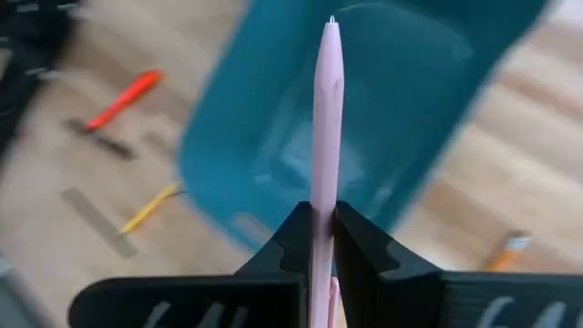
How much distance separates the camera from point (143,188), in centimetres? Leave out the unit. 39.9
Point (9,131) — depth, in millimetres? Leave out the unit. 478
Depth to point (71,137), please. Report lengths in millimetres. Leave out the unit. 446
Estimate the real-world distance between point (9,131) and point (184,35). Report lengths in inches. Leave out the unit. 13.9
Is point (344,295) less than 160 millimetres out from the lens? Yes
